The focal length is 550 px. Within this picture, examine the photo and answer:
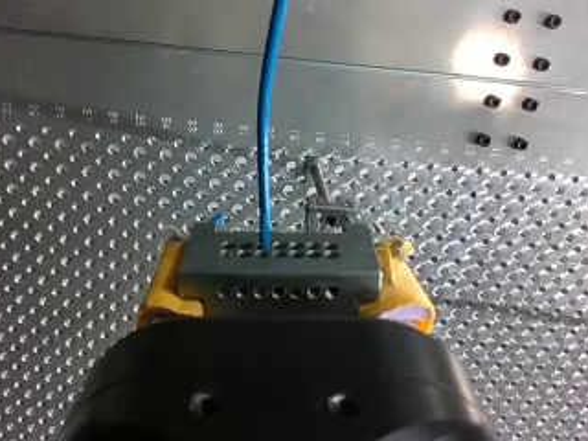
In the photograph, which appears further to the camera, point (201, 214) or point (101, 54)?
point (201, 214)

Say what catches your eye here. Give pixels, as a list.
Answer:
- connector (276, 267)

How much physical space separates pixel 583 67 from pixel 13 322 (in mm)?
512

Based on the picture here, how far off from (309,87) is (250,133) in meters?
0.06

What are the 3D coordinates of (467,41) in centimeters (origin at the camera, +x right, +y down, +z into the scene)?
(12.8, -13.2, 41.3)

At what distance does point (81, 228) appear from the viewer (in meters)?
0.45

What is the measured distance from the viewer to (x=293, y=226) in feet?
1.51

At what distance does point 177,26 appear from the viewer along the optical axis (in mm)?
400

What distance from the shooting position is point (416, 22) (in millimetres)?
406

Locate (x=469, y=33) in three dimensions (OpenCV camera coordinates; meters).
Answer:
(0.129, -0.137, 0.411)

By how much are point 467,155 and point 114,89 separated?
27.9 centimetres

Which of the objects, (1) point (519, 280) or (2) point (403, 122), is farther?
(1) point (519, 280)

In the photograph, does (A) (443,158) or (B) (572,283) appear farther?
(B) (572,283)

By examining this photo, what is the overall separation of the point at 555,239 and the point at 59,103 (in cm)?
41.7

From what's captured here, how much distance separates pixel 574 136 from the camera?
1.453 ft

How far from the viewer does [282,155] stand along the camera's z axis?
43.8cm

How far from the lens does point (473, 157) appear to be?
1.460 feet

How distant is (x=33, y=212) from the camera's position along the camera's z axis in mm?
445
